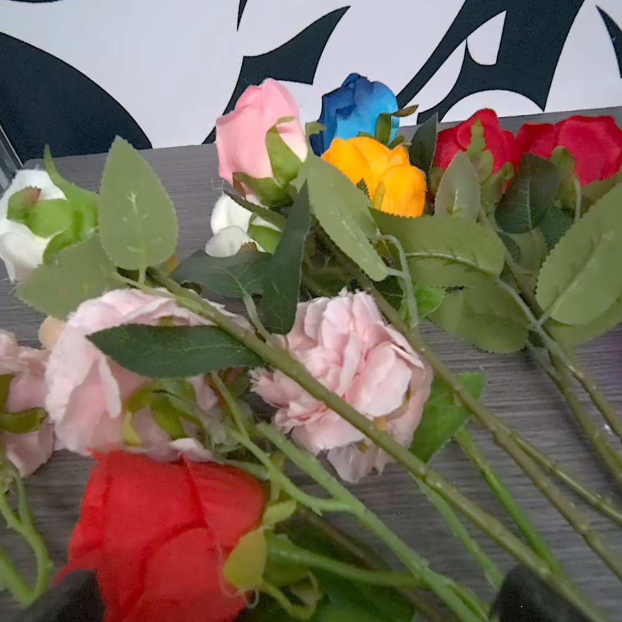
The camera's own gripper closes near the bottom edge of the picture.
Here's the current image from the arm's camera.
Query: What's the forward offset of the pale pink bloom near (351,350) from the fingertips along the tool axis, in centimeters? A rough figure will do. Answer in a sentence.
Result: Along where the gripper points, the separation between its tips and the pale pink bloom near (351,350) is 7 centimeters.
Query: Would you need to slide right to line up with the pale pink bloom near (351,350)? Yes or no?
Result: Yes.
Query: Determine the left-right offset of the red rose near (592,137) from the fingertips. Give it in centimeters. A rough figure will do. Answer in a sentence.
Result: The TCP must translate sideways to align with the red rose near (592,137), by 17 centimeters right.
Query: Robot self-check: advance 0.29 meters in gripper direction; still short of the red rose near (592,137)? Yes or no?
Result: No.
